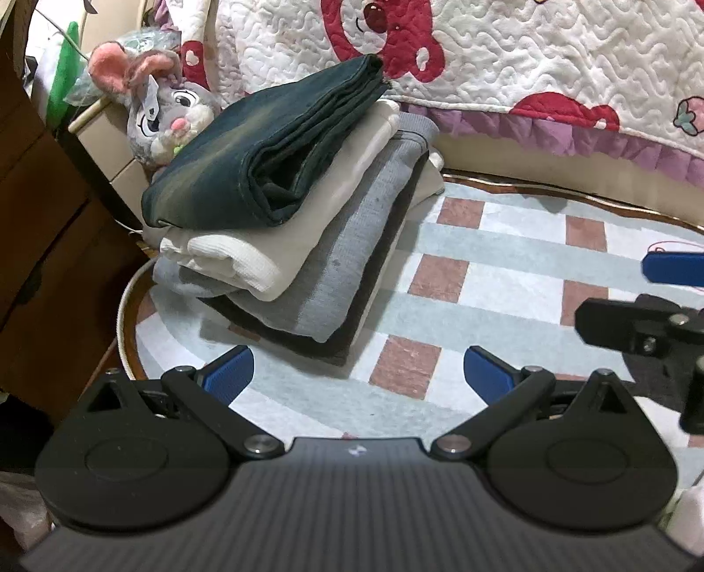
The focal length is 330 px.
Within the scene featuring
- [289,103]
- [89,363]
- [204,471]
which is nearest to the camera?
[204,471]

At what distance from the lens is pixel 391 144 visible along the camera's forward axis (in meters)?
0.381

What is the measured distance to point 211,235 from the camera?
10.31 inches

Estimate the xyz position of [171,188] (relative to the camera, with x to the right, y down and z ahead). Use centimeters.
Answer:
(-17.9, -9.0, 27.2)

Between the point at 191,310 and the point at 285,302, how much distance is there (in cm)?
26.6

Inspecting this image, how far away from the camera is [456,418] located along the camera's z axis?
328 mm

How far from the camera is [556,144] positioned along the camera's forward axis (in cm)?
35.7

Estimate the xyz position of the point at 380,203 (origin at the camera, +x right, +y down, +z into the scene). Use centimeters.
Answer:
(2.5, -8.6, 35.4)

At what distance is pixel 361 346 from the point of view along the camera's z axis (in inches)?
16.19

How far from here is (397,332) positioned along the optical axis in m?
0.412

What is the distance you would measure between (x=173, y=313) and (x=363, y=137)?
0.388 metres

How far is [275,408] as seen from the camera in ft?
1.273

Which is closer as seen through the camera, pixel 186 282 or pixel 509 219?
pixel 186 282

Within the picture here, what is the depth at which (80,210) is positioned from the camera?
13.16 inches

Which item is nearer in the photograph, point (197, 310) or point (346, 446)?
point (346, 446)

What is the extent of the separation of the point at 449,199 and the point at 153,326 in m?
0.520

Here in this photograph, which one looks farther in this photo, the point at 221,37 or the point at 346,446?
the point at 221,37

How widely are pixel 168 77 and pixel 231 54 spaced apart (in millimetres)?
146

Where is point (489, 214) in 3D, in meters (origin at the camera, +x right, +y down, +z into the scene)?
(0.208, -0.107, 0.483)

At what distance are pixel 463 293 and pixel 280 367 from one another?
261 mm

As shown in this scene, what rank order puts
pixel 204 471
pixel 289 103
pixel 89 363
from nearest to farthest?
pixel 204 471 < pixel 289 103 < pixel 89 363

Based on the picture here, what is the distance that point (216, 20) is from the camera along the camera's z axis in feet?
1.540

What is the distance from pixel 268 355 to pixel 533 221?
1.443ft
